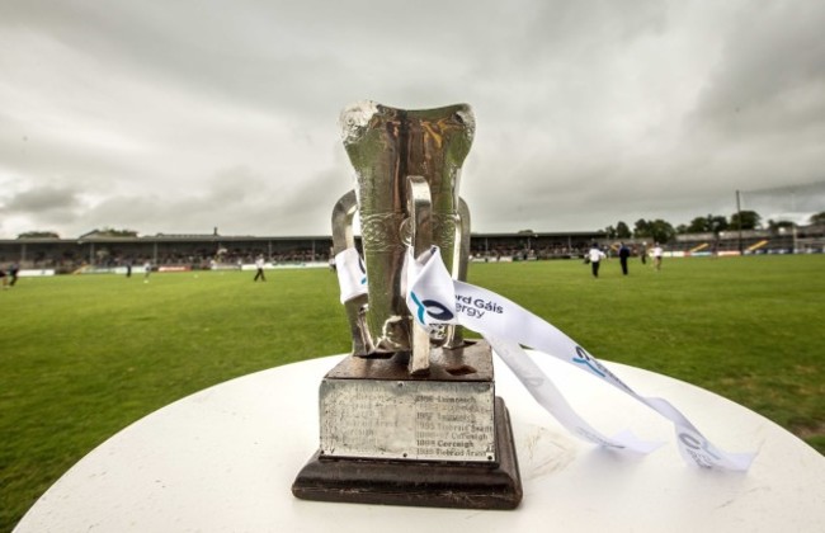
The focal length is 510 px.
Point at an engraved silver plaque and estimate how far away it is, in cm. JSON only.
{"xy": [408, 420], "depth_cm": 60.7}
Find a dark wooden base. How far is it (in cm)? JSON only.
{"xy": [419, 479], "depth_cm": 58.0}
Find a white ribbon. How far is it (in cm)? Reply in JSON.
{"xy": [545, 339], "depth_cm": 57.8}
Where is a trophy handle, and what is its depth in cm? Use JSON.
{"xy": [419, 248], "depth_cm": 59.2}
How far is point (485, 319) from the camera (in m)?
0.585
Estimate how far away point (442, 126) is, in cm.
65.1
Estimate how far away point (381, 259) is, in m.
0.683
